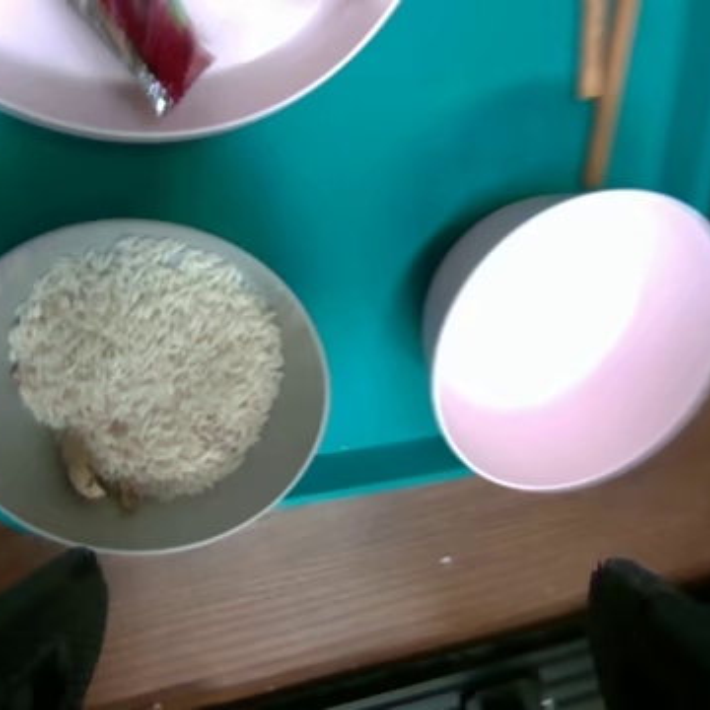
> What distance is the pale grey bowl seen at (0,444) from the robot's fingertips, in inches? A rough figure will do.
7 in
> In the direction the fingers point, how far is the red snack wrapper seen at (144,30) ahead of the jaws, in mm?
118 mm
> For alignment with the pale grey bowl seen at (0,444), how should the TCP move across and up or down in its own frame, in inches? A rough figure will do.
left: 5 in / down: 2 in
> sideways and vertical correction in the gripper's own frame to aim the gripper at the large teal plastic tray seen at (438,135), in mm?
right: 32 mm / up: 42 mm
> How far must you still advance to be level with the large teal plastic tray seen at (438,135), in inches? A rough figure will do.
7 in
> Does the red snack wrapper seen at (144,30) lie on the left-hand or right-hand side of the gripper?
left
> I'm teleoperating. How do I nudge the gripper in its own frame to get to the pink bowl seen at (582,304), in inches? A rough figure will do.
right: 4 in / down: 1 in / forward: 7 in
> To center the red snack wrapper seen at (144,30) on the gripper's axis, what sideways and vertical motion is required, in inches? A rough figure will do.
left: 2 in / up: 3 in
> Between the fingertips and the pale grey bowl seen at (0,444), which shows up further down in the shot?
the fingertips
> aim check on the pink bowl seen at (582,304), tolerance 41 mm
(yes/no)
no
